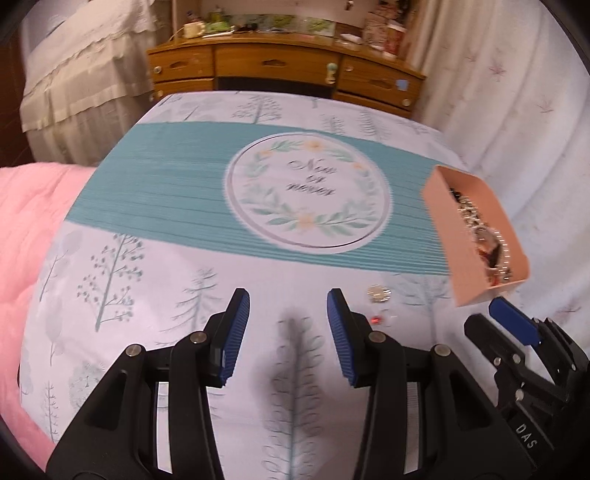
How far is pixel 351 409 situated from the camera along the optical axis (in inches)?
5.14

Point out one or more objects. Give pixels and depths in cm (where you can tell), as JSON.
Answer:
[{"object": "tablecloth", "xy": [155, 281], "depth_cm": 17.6}, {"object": "pink blanket", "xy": [26, 229]}, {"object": "pink tray", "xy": [447, 236], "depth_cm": 21.5}, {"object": "wooden desk", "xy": [280, 70], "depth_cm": 72.3}]

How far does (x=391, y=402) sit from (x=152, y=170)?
323mm

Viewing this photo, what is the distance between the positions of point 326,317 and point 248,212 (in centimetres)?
12.6

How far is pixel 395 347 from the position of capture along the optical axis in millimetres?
67

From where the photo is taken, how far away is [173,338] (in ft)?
0.494

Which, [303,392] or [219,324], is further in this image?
[303,392]

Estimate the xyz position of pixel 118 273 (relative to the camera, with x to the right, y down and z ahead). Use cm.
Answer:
(-16.6, 4.0, 17.3)

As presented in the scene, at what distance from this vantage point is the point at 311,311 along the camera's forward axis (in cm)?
17.7

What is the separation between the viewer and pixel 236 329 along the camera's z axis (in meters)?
0.092

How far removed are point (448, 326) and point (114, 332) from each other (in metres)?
0.316

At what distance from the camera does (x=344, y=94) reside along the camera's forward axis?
770 millimetres

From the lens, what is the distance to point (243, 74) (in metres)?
0.746

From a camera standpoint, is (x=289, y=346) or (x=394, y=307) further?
(x=394, y=307)

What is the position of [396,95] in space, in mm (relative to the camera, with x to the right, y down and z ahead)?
(436, -554, 721)

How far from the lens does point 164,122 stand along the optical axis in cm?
32.8

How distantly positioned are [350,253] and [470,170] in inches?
21.88

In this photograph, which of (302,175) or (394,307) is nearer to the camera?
(394,307)
